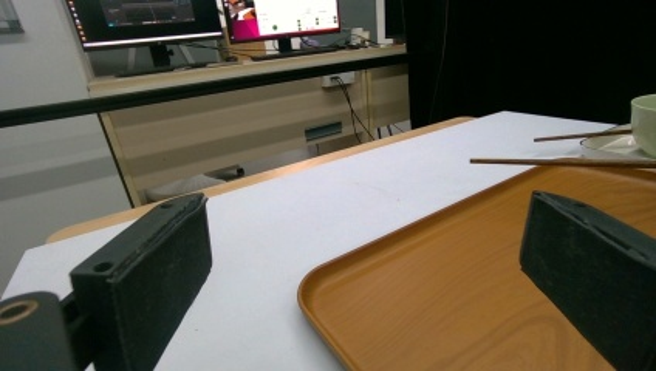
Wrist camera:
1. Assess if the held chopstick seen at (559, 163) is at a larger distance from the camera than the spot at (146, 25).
No.
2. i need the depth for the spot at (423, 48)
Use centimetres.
Around 143.0 cm.
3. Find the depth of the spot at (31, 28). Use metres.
The camera is 1.016 m from the spot at (31, 28).
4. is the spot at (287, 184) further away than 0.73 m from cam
No.
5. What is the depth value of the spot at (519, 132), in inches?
The camera is 21.9 in from the spot at (519, 132).
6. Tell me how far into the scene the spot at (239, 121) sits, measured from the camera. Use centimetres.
Approximately 143.7 cm.
